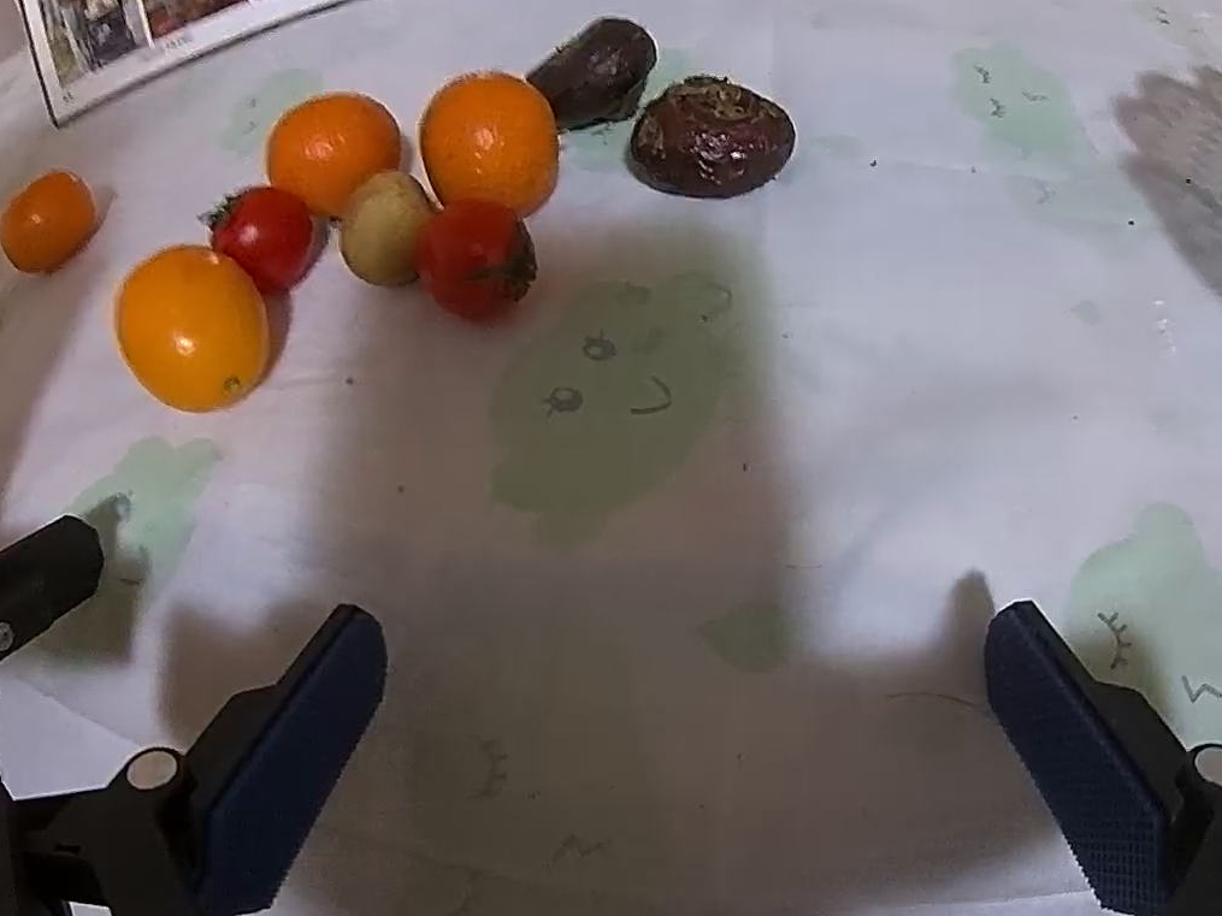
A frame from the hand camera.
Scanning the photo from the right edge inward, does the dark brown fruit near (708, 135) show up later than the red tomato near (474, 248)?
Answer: no
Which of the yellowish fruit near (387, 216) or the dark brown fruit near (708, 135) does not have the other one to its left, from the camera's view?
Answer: the yellowish fruit
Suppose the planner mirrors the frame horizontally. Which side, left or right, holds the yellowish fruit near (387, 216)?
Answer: right
